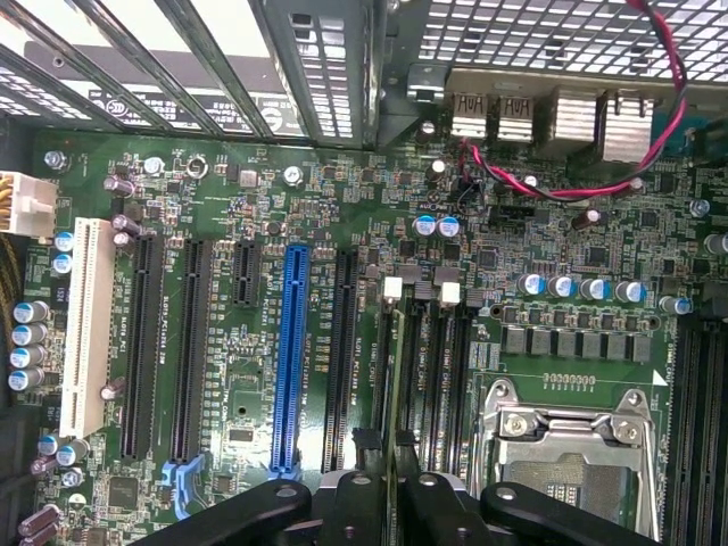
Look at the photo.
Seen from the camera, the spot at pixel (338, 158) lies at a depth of 188 mm.
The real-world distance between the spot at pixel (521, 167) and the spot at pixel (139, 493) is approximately 211 mm.
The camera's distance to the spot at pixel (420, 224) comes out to 179 mm.
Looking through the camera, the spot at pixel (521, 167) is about 187 mm away.
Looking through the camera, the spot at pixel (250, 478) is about 187 mm away.
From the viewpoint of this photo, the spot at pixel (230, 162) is 188 mm away.
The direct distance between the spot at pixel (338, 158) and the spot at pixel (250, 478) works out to 139 mm.
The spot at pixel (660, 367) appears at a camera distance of 187 mm.
